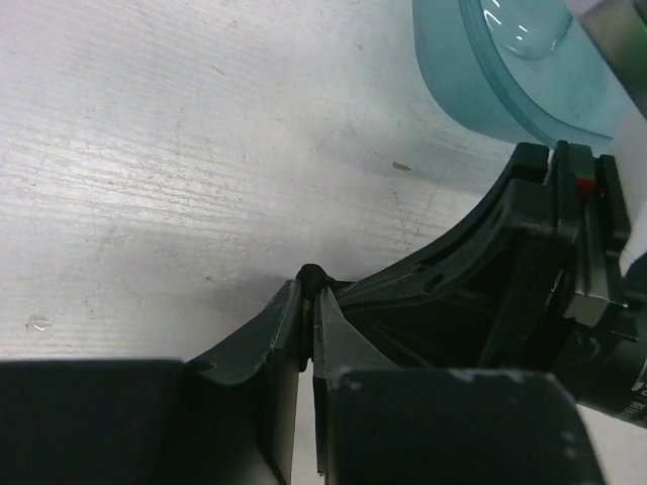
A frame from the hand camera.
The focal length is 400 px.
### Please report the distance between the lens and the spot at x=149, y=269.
Around 18.0cm.

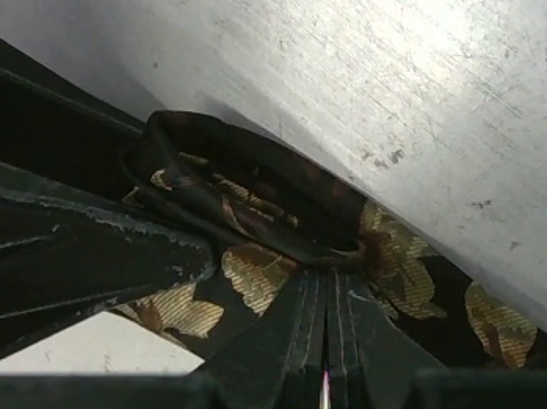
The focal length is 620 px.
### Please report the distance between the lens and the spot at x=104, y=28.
Around 17.7cm.

